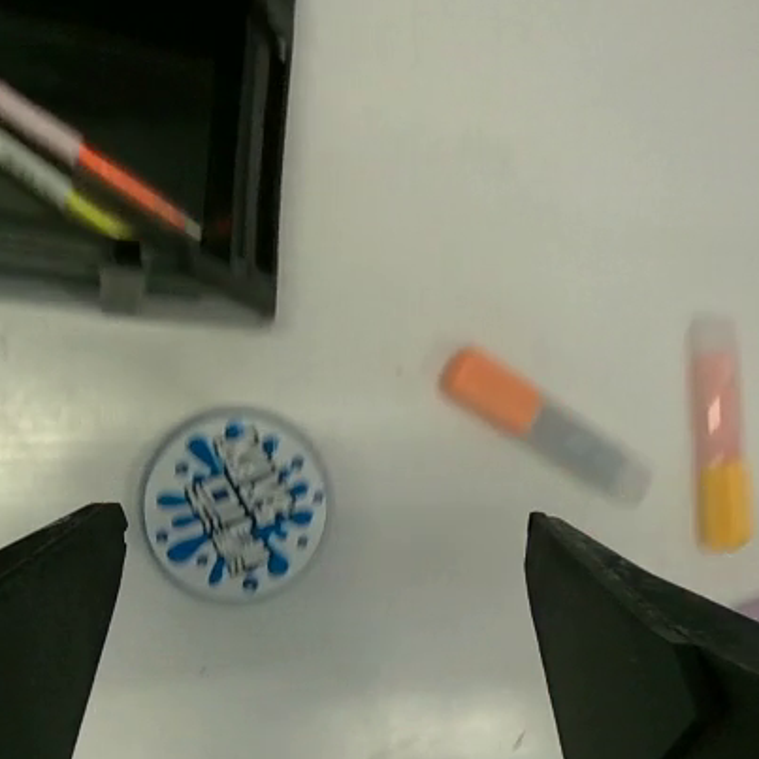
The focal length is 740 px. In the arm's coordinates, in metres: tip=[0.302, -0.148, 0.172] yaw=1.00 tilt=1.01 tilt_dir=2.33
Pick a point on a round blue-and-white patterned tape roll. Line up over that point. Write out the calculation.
Round blue-and-white patterned tape roll: at (234, 498)
Going straight down, the gripper lands at: (233, 518)
Gap right in the picture ≈ 0.000 m
Gap up in the picture ≈ 0.006 m
Picture right, in the arm's axes = (cos(yaw), sin(yaw)) = (cos(1.00), sin(1.00)) = (0.540, 0.841)
Picture up, in the arm's axes = (-sin(yaw), cos(yaw)) = (-0.841, 0.540)
Move = gap right × picture right + gap up × picture up = 0.000 × (0.540, 0.841) + 0.006 × (-0.841, 0.540) = (-0.005, 0.003) m
New position = tip + move = (0.302, -0.148) + (-0.005, 0.003) = (0.297, -0.145) m
Distance to move = √((-0.005)² + 0.003²) = 0.006 m
Already lined up (within 0.02 m)? 0.006 < 0.02, so yes
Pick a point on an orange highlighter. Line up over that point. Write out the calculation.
Orange highlighter: at (477, 381)
Going straight down, the gripper lands at: (233, 518)
Gap right in the picture ≈ 0.115 m
Gap up in the picture ≈ 0.058 m
Picture right, in the arm's axes = (cos(yaw), sin(yaw)) = (cos(1.00), sin(1.00)) = (0.540, 0.841)
Picture up, in the arm's axes = (-sin(yaw), cos(yaw)) = (-0.841, 0.540)
Move = gap right × picture right + gap up × picture up = 0.115 × (0.540, 0.841) + 0.058 × (-0.841, 0.540) = (0.013, 0.128) m
New position = tip + move = (0.302, -0.148) + (0.013, 0.128) = (0.315, -0.020) m
Distance to move = √(0.013² + 0.128²) = 0.129 m
Already lined up (within 0.02 m)? 0.129 ≥ 0.02, so no
